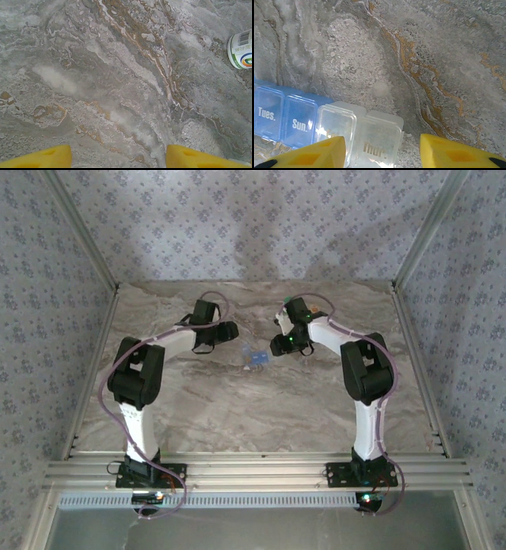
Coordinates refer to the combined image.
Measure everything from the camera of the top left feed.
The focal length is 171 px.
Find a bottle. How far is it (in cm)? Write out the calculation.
Location: (240, 50)
Endpoints: (240, 32), (240, 69)
Apparent span = 69 - 32 = 37 px
Physical span ≈ 4.8 cm
Depth = focal length * physical span / apparent span = 171 * 4.8 / 37 = 22.2 cm
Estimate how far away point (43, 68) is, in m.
0.120
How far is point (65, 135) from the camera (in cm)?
12.4
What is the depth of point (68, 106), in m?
0.126
